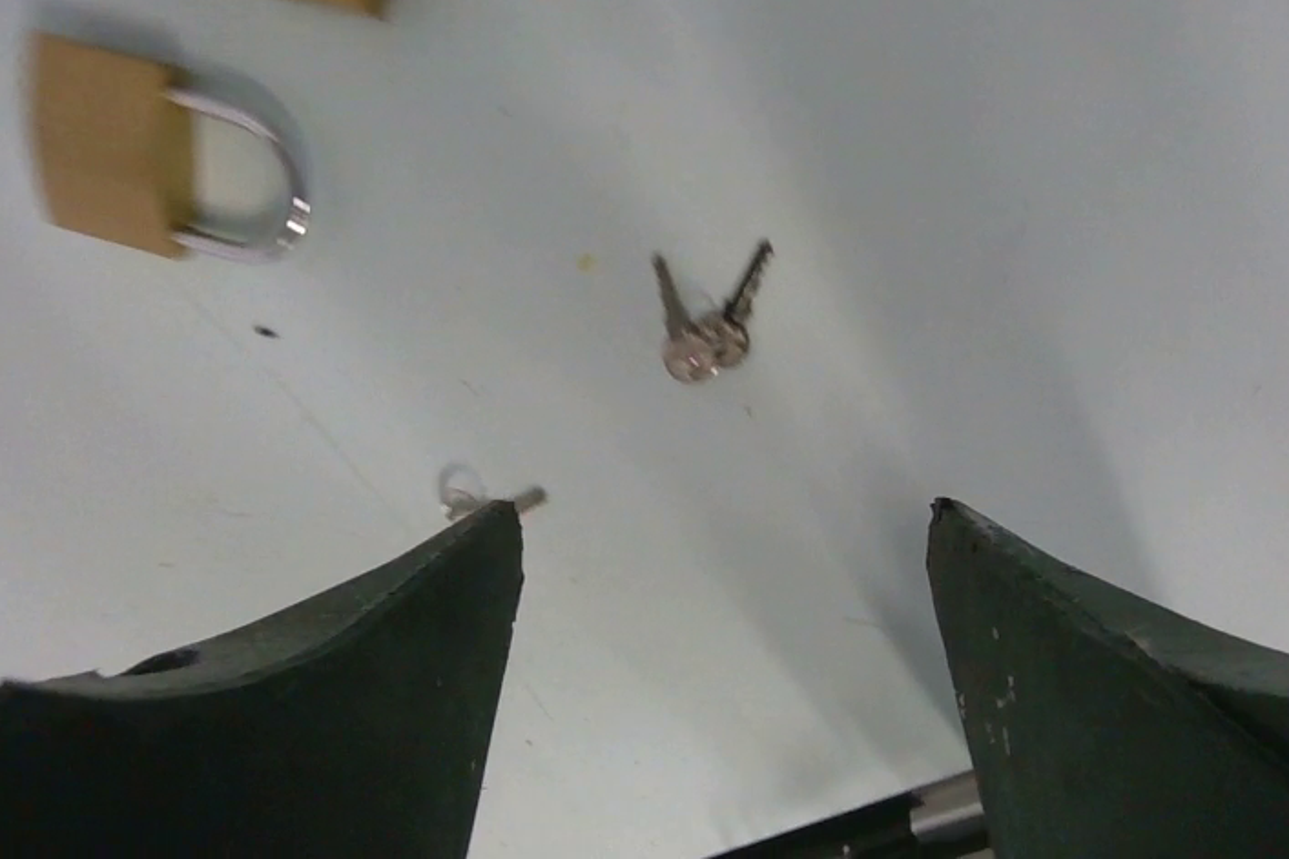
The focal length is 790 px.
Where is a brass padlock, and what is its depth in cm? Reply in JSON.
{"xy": [112, 110], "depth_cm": 26.4}
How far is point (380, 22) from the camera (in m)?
0.253
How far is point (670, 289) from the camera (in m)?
0.267
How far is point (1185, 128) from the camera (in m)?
0.222
